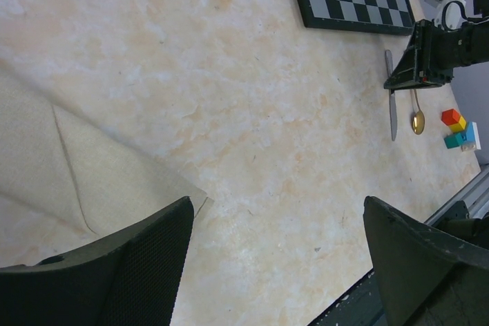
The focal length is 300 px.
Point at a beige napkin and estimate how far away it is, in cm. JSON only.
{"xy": [54, 165], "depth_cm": 25.2}
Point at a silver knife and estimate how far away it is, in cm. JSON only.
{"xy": [388, 52], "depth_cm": 60.2}
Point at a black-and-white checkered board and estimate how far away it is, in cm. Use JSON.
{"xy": [382, 16], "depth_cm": 57.4}
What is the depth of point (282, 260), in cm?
38.8
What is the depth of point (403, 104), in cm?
59.9
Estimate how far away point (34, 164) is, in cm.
24.7
